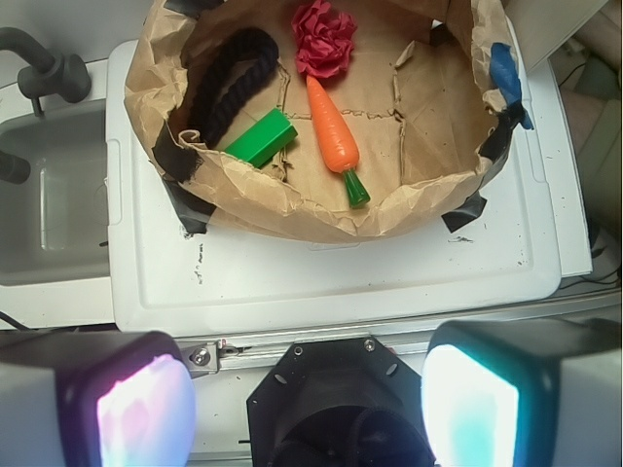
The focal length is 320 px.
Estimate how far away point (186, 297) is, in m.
0.29
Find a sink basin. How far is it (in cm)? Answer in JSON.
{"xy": [53, 214], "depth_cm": 31.1}
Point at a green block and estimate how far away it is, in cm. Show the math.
Location: (274, 131)
Endpoints: (250, 128), (273, 155)
Size in pixels = √((273 - 250)² + (155 - 128)²) = 35 px
Actual size ≈ 3.1 cm
Depth = focal length × actual size / size in pixels = 320 × 3.1 / 35 = 28.3 cm
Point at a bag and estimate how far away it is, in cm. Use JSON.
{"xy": [416, 96], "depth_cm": 28.9}
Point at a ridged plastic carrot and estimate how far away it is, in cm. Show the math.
Location: (336, 141)
Endpoints: (319, 146), (351, 135)
Size in pixels = √((351 - 319)² + (146 - 135)²) = 34 px
Actual size ≈ 2.8 cm
Depth = focal length × actual size / size in pixels = 320 × 2.8 / 34 = 26.4 cm
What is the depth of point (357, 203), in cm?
26.3
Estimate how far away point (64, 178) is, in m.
0.31
